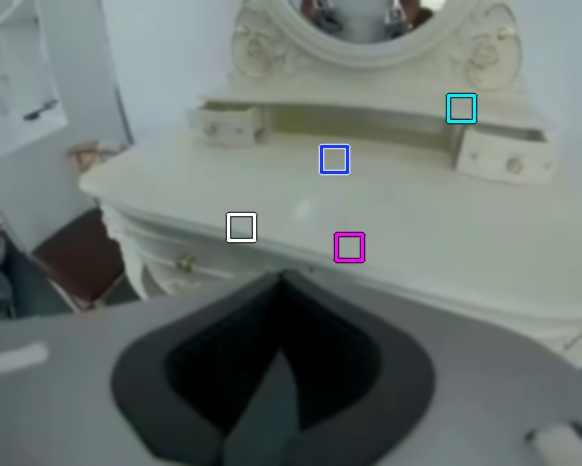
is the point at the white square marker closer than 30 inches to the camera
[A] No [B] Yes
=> [B]
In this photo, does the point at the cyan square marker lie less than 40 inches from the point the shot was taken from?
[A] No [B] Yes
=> [B]
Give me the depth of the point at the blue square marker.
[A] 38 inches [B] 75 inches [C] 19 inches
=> [C]
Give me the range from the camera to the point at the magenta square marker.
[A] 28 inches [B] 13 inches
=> [B]
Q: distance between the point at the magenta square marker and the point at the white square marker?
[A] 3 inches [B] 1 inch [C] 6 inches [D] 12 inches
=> [C]
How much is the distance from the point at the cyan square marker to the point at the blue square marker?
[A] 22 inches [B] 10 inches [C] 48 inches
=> [B]
